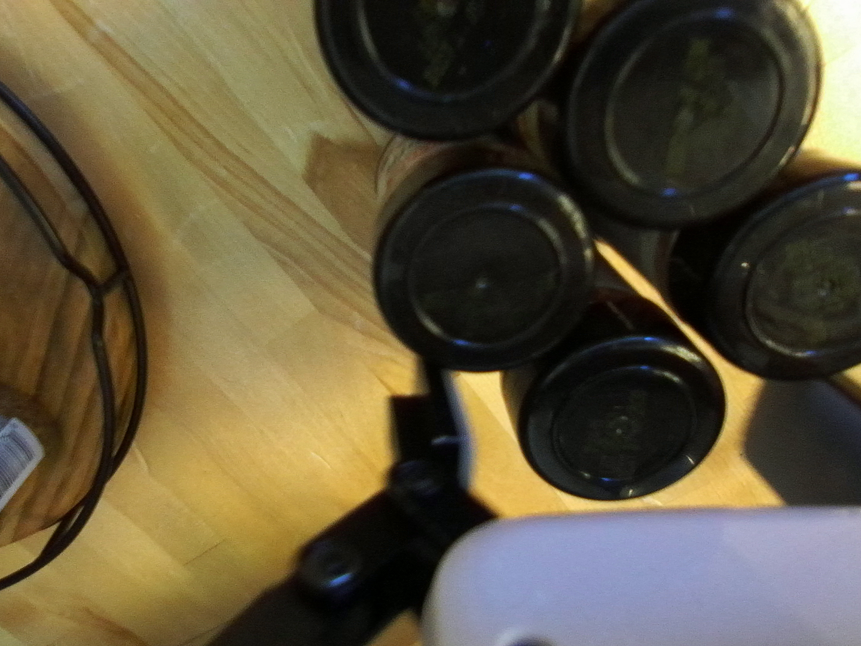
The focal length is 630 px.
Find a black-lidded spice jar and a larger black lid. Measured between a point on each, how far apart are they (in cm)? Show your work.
Black-lidded spice jar: pixel (482, 259), depth ≈ 12.2 cm
Larger black lid: pixel (693, 95), depth ≈ 10.8 cm
Gap across the image ≈ 4.3 cm
Depth gap = 12.2 - 10.8 = 1.4 cm
Total distance = √(gap across the image² + depth gap²) = √(4.3² + 1.4²) = 4.5 cm
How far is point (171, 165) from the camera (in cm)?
22.3
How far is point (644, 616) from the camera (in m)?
0.07
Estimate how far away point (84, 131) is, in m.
0.22
